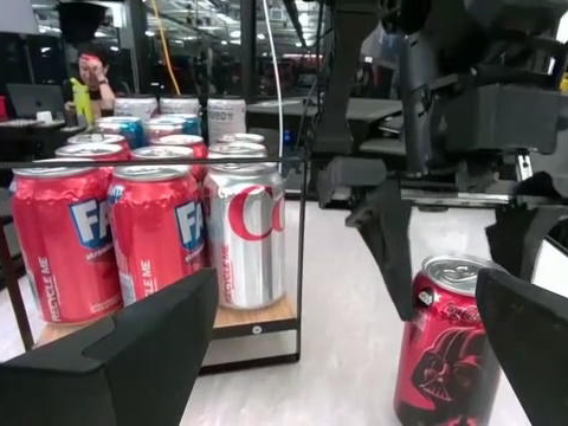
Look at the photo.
Which is the more distant of the spot at (348, 200) and the spot at (84, 339)?
A. the spot at (348, 200)
B. the spot at (84, 339)
-> A. the spot at (348, 200)
Quick one: depth of the spot at (444, 346)?
A. 861 mm
B. 436 mm
C. 1701 mm
D. 221 mm
-> D. 221 mm
The spot at (270, 257) closer than the spot at (516, 59)?
A. Yes
B. No
-> B. No
